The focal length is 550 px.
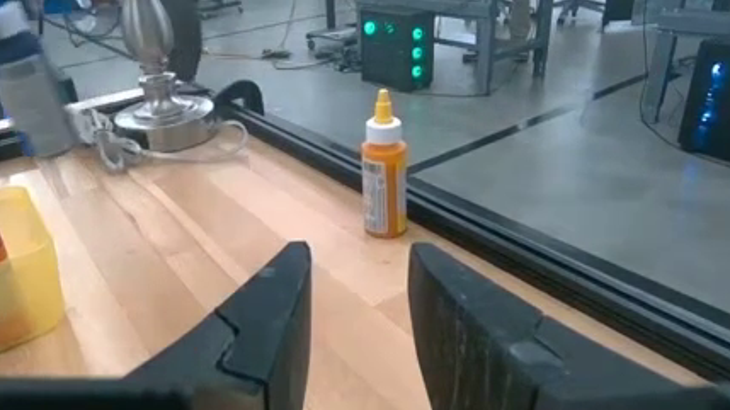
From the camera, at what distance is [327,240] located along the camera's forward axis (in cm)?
46.2

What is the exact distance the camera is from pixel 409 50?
13.189ft

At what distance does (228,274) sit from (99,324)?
0.099 m

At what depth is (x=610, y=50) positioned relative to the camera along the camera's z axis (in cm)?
495.8

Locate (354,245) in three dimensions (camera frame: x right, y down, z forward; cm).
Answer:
(-1.0, 3.3, 45.5)

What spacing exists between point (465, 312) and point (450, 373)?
1.0 cm

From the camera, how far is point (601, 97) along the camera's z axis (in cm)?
390.1

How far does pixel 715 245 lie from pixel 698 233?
3.58 inches

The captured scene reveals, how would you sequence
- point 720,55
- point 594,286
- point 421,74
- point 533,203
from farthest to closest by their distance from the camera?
1. point 421,74
2. point 720,55
3. point 533,203
4. point 594,286

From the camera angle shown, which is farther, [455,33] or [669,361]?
[455,33]

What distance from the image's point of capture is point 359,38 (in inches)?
165.73

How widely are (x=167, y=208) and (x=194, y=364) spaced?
0.485 meters

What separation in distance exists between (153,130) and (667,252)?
7.047 feet

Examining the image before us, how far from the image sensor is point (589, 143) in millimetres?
3215

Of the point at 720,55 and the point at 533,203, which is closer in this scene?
the point at 533,203

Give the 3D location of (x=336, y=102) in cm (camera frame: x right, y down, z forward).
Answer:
(-21.5, -72.6, 388.8)

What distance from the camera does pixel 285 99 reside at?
3994 mm

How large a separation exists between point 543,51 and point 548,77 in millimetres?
293

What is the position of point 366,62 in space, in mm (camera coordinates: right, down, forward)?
(2, -1116, 4286)

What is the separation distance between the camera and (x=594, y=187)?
2.754 meters

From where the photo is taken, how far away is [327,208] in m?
0.509

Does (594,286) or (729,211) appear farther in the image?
(729,211)

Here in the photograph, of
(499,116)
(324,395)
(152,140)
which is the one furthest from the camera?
(499,116)
